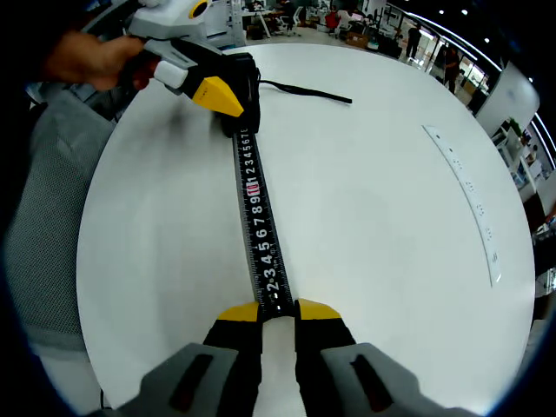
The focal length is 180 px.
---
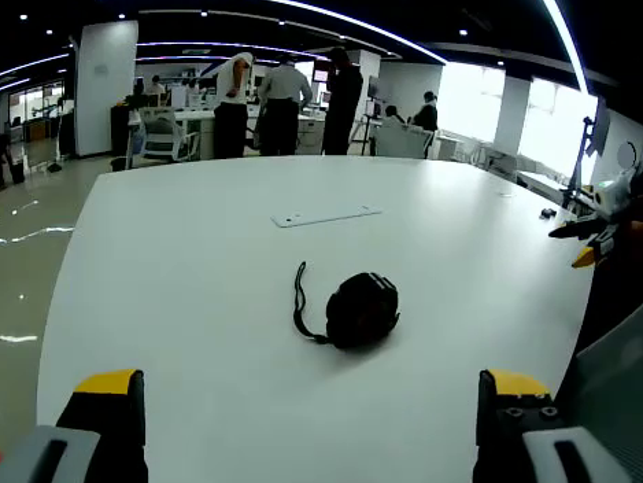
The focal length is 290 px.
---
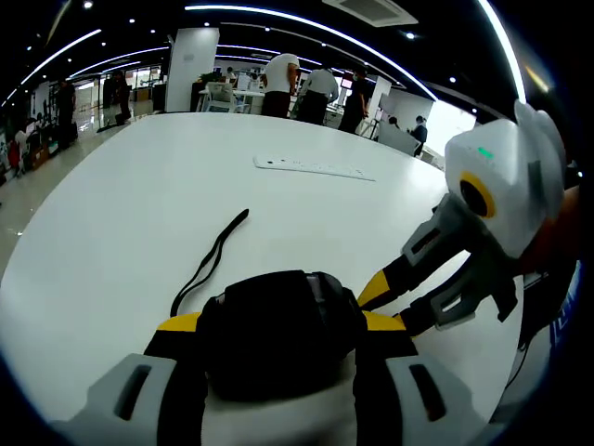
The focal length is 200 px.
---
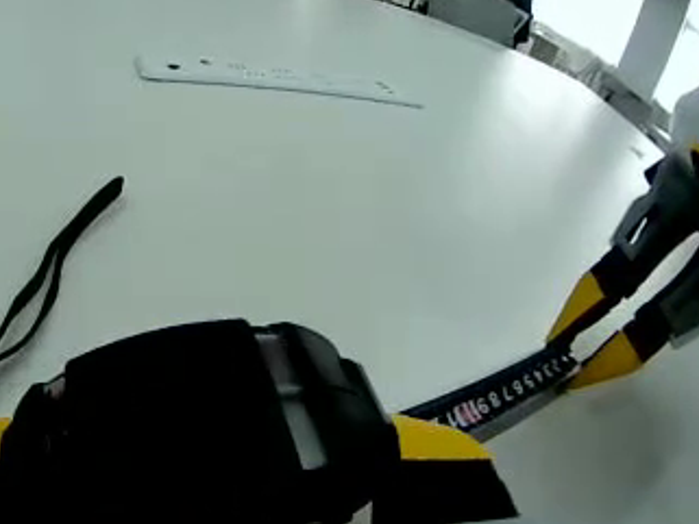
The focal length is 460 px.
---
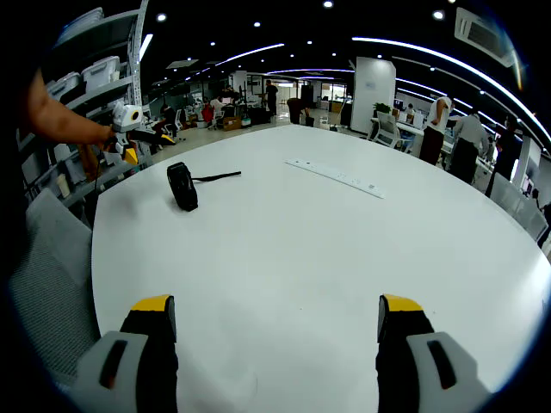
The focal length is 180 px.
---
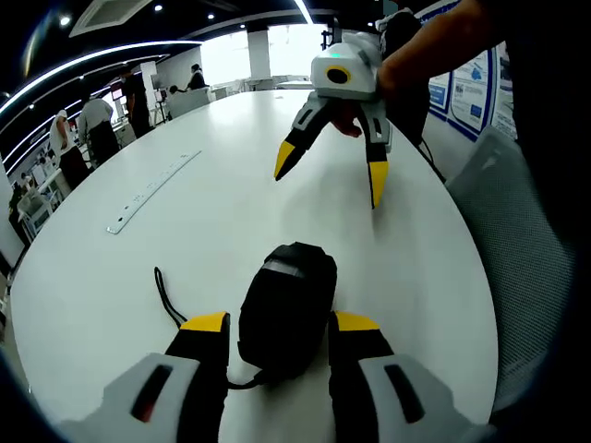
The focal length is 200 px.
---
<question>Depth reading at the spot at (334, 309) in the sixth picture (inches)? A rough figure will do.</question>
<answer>About 6 inches.</answer>
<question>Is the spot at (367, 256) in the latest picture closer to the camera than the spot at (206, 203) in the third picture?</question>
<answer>Yes.</answer>
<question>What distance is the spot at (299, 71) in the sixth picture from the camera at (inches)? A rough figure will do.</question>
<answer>About 162 inches.</answer>
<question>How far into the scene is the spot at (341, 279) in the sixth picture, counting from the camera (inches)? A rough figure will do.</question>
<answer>About 7 inches.</answer>
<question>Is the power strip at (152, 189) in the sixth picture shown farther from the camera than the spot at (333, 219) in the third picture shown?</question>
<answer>Yes.</answer>
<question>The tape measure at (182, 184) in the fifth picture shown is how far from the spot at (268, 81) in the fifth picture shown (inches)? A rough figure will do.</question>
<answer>About 257 inches.</answer>
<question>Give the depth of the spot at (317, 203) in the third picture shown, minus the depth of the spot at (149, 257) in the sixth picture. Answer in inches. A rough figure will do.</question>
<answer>4 inches.</answer>
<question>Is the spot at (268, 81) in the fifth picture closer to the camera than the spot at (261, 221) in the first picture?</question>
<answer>No.</answer>
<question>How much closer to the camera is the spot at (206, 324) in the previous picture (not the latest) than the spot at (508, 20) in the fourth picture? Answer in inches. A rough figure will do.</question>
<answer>52 inches.</answer>
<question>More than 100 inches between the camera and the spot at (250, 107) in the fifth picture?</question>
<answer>Yes.</answer>
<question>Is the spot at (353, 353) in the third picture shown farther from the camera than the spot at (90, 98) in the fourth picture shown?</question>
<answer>No.</answer>
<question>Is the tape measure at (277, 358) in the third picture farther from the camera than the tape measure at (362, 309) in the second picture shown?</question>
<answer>No.</answer>
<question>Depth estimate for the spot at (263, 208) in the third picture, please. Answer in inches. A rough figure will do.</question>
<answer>About 10 inches.</answer>
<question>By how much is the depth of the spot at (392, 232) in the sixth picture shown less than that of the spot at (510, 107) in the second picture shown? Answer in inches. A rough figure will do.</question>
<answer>170 inches.</answer>
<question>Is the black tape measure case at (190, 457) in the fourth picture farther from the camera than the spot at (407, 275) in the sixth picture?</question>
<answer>No.</answer>
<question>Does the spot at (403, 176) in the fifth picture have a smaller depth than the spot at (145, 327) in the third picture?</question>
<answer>No.</answer>
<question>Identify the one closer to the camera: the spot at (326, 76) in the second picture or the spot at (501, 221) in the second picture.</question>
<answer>The spot at (501, 221) in the second picture.</answer>
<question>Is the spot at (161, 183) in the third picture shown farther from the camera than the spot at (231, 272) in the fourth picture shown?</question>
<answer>Yes.</answer>
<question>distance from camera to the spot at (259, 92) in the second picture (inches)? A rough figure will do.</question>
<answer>About 111 inches.</answer>
